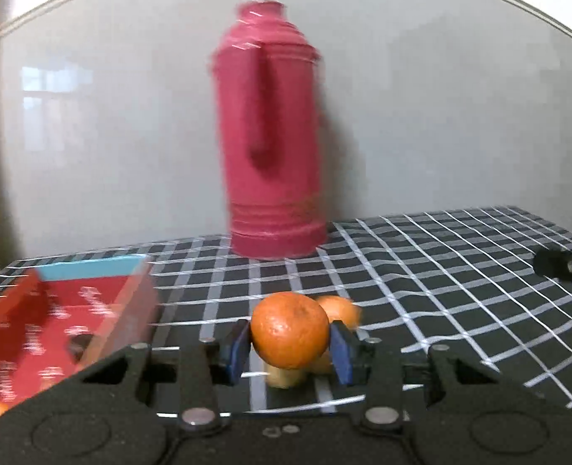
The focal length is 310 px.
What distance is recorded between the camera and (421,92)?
20.32 inches

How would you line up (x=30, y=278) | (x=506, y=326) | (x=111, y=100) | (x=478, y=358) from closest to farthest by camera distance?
1. (x=478, y=358)
2. (x=506, y=326)
3. (x=30, y=278)
4. (x=111, y=100)

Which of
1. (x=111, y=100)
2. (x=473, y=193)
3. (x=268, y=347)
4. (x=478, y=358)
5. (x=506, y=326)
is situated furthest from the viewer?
(x=473, y=193)

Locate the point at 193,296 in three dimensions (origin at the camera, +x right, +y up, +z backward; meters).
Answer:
(-0.107, -0.073, -0.340)

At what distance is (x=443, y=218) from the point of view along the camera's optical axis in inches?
21.32

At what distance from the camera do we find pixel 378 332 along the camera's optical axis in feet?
0.84

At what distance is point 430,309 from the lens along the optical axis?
28.0cm

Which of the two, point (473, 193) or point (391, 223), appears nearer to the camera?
point (391, 223)

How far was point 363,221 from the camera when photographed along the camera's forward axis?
1.784 ft

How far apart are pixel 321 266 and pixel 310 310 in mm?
250

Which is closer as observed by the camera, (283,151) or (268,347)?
(268,347)

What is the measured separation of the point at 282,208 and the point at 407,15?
47.1 cm

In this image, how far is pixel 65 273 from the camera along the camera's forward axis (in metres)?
0.30

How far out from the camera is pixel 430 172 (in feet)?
1.85

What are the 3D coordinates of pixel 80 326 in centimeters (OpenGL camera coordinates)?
(-22.6, -9.8, -27.4)

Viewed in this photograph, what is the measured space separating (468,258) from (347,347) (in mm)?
357

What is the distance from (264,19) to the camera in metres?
0.35

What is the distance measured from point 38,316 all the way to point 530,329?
53.7 centimetres

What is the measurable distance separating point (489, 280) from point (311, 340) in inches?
11.86

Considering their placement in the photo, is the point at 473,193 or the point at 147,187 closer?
the point at 147,187

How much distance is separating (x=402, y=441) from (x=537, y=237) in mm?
567

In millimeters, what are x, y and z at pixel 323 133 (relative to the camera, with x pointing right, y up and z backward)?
(65, 174, -525)

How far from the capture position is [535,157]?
1.894 ft
